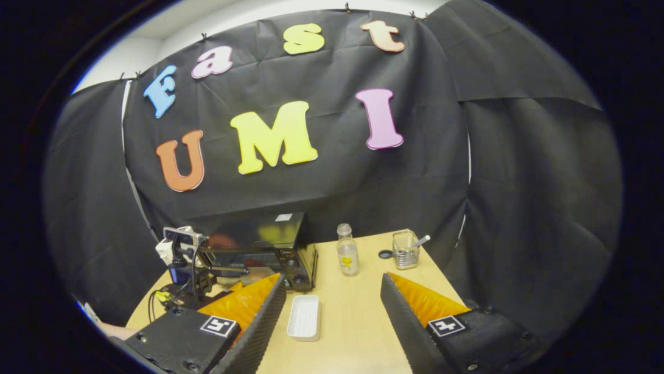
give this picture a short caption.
a gripper faces a tabletop setup in front of a black curtain with colorful letters.
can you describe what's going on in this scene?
a gripper with two black and orange fingers is reaching over a light wooden table. on the table there's a dark oven-like appliance, a clear bottle, a small white tray and a container with something sticking out of it. behind it all hangs a black cloth with big colorful letters on it.
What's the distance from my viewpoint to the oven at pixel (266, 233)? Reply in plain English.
54.4 cm from the camera.
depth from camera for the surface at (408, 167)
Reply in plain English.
It's roughly 81.2 cm from the lens.
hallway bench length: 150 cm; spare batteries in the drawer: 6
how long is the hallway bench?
150 cm
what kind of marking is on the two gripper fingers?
black and white square tags
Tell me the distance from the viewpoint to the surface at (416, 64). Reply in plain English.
Looks like 68.1 cm.
